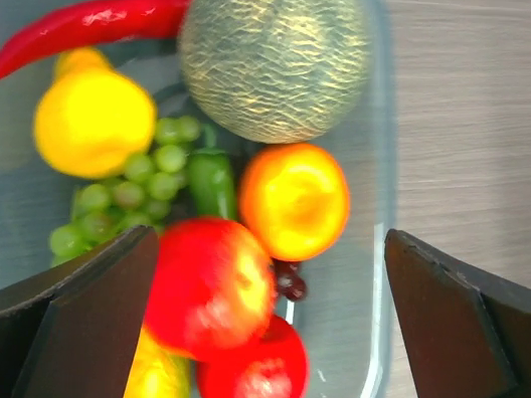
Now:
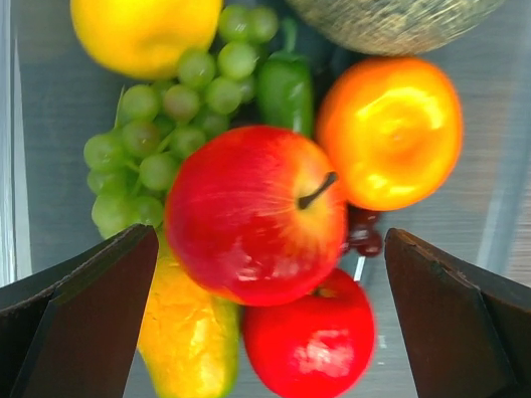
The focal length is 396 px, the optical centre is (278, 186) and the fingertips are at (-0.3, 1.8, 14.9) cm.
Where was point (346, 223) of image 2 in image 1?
[274, 275]
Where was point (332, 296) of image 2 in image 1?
[269, 338]
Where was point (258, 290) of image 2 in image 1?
[212, 339]
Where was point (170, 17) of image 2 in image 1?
[116, 130]
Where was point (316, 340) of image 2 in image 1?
[260, 374]
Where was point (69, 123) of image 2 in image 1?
[28, 220]
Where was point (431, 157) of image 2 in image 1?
[328, 214]
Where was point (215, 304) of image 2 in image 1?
[165, 358]
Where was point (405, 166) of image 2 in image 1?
[310, 224]
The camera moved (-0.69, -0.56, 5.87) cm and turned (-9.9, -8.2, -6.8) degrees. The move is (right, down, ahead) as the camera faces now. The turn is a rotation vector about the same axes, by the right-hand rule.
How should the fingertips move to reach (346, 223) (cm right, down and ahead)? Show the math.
Match in image 1: (274, 275)
Lens distortion: small
With the camera's turn undone = (274, 275) rotated by (9.9, 8.2, 6.8) degrees = (324, 208)
Shift in x = 324 − 346 = -22 px
Pixels from centre = 324 − 278 = 46 px
Depth = (focal length × move right − pixels from centre × move ahead) ÷ shift = (396 × (-0.69) − 46 × 5.87) ÷ (-22) = (-273.24 − 270.02) ÷ (-22) = -543.26 ÷ (-22) = 24.7 cm
Right of the camera = (x − centre x) × depth ÷ focal length = (346 − 278) × 24.7 ÷ 396 = 4.2 cm
Down from the camera = (y − centre y) × depth ÷ focal length = (223 − 186) × 24.7 ÷ 396 = 2.3 cm
Offset = (right, down, depth) − fingertips = (4.2, 2.3, 24.7) − (-0.3, 1.8, 14.9) = (4.5, 0.5, 9.8) cm
Between the fingers? no
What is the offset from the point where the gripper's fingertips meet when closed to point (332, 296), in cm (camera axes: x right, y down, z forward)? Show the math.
Match in image 1: (269, 338)
Lens distortion: small
With the camera's turn undone = (269, 338) rotated by (9.9, 8.2, 6.8) degrees = (312, 265)
Shift in y = 265 − 296 = -31 px
Pixels from centre = 265 − 186 = 79 px
Depth = (focal length × move down − pixels from centre × move ahead) ÷ shift = (396 × (-0.56) − 79 × 5.87) ÷ (-31) = (-221.76 − 463.73) ÷ (-31) = -685.49 ÷ (-31) = 22.1 cm
Right of the camera = (x − centre x) × depth ÷ focal length = (332 − 278) × 22.1 ÷ 396 = 3.0 cm
Down from the camera = (y − centre y) × depth ÷ focal length = (296 − 186) × 22.1 ÷ 396 = 6.1 cm
Offset = (right, down, depth) − fingertips = (3.0, 6.1, 22.1) − (-0.3, 1.8, 14.9) = (3.3, 4.3, 7.2) cm
Between the fingers? no
